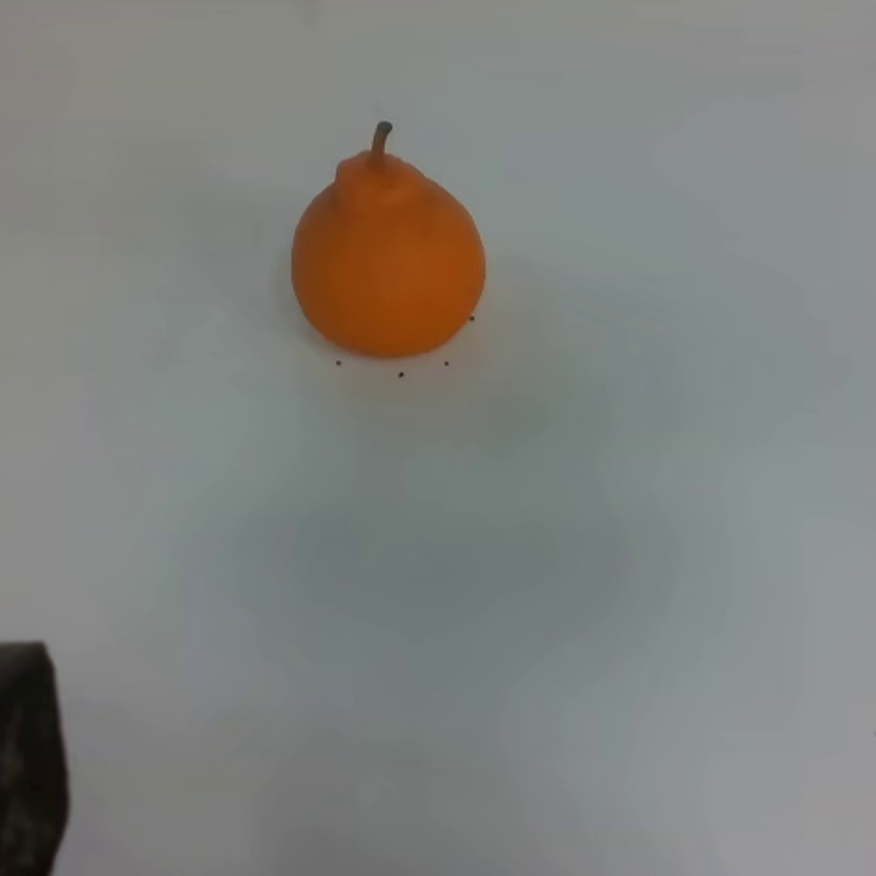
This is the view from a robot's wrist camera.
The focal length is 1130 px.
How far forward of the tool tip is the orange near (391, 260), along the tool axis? 13.9 inches.
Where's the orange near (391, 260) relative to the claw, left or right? Left.
